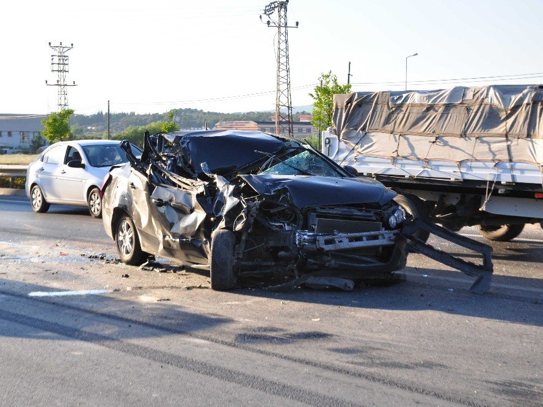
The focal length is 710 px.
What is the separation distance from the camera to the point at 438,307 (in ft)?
22.0

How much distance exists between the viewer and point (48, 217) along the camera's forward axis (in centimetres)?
1600

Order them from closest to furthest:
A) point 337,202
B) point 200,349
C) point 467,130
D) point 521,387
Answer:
1. point 521,387
2. point 200,349
3. point 337,202
4. point 467,130

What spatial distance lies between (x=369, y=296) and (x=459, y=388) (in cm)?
275

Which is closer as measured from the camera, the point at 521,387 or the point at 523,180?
the point at 521,387

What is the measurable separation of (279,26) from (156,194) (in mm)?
52210

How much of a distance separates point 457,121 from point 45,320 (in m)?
7.01

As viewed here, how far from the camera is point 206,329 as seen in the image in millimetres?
5871

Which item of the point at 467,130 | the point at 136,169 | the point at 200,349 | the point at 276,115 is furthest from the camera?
the point at 276,115

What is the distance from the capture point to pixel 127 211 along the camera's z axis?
355 inches

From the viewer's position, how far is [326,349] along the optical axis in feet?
17.4

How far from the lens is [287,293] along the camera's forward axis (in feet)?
24.0

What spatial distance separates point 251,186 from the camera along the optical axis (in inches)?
289

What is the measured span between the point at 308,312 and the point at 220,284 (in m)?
1.23

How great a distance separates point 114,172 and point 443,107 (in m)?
5.12

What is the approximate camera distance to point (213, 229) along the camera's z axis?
750 centimetres

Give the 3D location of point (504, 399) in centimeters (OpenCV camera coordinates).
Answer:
(140, 118, 423)

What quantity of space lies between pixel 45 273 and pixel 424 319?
16.0 ft

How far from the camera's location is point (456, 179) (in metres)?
10.4

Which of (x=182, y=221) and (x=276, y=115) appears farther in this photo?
(x=276, y=115)

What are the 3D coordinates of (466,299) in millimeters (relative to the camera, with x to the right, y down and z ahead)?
(1960, 964, 7087)

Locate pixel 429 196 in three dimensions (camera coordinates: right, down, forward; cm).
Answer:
(245, -10, 1098)

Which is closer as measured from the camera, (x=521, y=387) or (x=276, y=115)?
(x=521, y=387)
